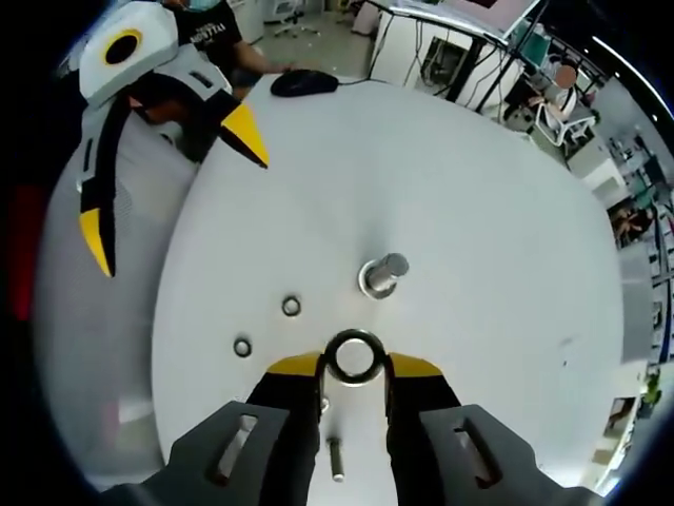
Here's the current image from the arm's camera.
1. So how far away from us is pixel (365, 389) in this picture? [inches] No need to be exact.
roughly 7 in
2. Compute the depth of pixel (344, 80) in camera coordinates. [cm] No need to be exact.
roughly 31 cm
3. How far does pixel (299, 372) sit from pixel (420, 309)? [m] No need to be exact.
roughly 0.16 m
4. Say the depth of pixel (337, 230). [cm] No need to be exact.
roughly 22 cm
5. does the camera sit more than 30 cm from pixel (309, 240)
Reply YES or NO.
NO
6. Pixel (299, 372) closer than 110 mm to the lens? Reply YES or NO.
YES
